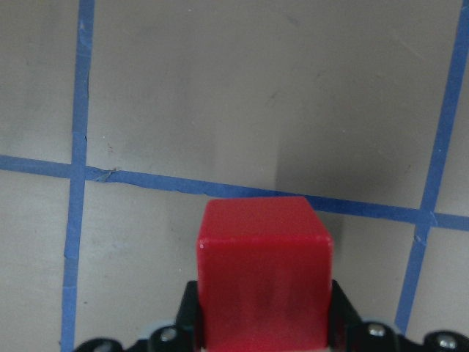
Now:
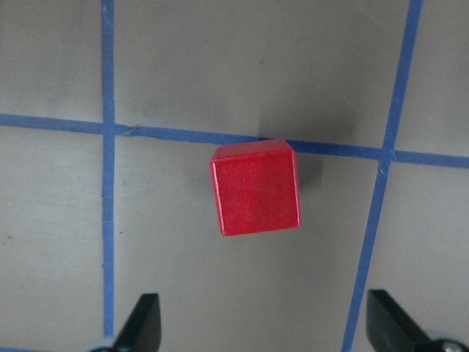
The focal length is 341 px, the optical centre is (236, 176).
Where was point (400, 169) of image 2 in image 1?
[442, 237]
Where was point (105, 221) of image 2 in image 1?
[66, 287]
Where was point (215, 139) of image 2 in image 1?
[210, 190]
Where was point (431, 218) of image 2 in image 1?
out of view
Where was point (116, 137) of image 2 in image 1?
[87, 183]
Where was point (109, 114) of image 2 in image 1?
[80, 154]
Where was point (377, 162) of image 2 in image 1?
[412, 226]
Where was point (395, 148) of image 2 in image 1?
[436, 210]
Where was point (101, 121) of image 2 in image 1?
[69, 162]
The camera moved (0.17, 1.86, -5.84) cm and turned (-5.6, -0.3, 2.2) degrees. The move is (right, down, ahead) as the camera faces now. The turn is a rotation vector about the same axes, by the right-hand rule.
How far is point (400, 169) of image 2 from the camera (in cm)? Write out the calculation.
Match in image 1: (442, 237)
Lens distortion: small
Corrected for the turn = (442, 237) rotated by (5.6, 0.3, -2.2) degrees = (444, 195)
Disparity in x = 444 - 400 = 44 px
Pixels from centre = 444 - 236 = 208 px
Depth = (focal length · move right - pixels from centre · move ahead) / disparity = (341 · 0.17 - 208 · (-5.84)) / 44 = (57.97 - (-1214.72)) / 44 = 1272.69 / 44 = 28.9 cm
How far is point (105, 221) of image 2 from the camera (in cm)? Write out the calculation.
Match in image 1: (66, 287)
Lens distortion: small
Corrected for the turn = (66, 287) rotated by (5.6, 0.3, -2.2) degrees = (76, 257)
Disparity in y = 257 - 221 = 36 px
Pixels from centre = 257 - 176 = 81 px
Depth = (focal length · move down - pixels from centre · move ahead) / disparity = (341 · 1.86 - 81 · (-5.84)) / 36 = (634.26 - (-473.04)) / 36 = 1107.3 / 36 = 30.8 cm
